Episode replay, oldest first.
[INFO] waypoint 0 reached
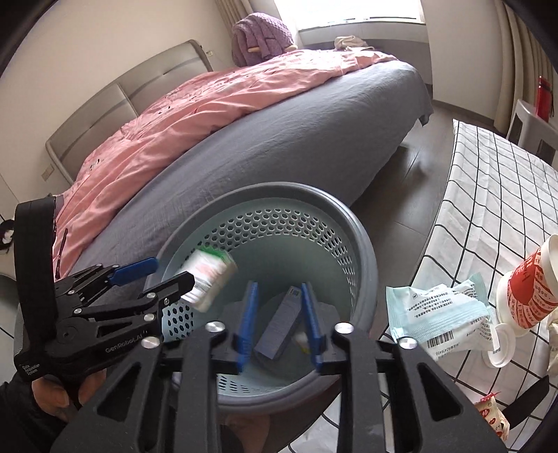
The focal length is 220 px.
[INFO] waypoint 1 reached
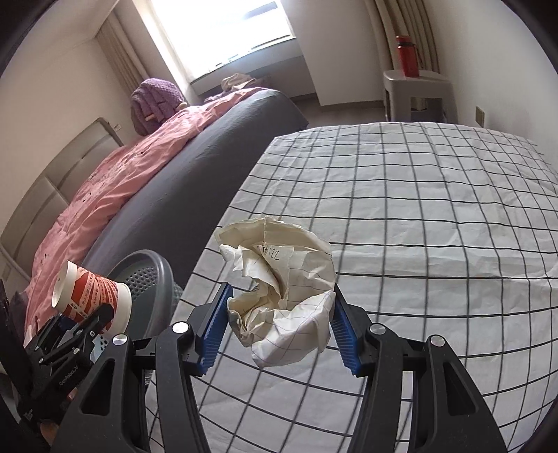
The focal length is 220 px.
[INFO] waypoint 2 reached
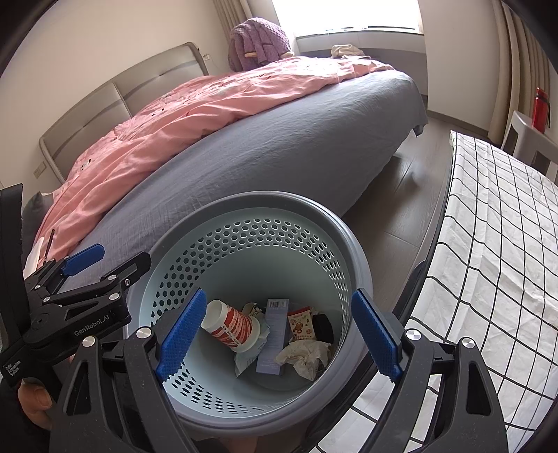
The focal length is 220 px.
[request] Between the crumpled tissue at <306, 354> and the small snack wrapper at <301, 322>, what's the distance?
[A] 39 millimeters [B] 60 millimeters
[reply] B
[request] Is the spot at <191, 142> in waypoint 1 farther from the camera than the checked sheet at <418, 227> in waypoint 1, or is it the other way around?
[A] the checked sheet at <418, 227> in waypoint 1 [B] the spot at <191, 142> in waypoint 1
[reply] B
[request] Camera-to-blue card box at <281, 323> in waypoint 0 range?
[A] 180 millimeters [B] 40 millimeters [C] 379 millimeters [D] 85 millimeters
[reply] C
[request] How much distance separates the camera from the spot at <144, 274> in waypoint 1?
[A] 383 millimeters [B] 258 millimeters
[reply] A
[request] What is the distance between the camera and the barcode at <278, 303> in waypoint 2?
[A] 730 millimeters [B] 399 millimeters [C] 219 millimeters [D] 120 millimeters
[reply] B
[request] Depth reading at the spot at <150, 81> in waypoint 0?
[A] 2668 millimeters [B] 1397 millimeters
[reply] B
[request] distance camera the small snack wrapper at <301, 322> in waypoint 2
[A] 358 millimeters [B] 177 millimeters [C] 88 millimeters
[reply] A
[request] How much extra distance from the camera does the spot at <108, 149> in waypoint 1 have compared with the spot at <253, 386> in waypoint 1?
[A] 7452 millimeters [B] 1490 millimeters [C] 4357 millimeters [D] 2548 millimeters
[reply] B
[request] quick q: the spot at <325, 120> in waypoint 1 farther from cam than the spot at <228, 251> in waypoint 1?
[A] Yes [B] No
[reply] A
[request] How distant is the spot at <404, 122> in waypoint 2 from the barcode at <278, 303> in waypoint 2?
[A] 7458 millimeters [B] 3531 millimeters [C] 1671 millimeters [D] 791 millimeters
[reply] D
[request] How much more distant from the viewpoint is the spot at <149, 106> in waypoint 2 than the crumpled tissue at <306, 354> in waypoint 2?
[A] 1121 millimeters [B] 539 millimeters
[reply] A
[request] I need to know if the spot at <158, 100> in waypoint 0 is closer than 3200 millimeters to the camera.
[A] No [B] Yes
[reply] B
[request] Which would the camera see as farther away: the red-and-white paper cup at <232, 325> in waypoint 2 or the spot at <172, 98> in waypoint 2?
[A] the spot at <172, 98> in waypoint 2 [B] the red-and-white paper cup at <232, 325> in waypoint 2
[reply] A
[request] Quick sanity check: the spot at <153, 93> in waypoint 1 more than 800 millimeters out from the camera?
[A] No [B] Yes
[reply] B
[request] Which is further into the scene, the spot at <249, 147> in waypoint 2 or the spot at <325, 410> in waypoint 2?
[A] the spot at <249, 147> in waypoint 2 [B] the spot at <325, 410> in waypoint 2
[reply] A
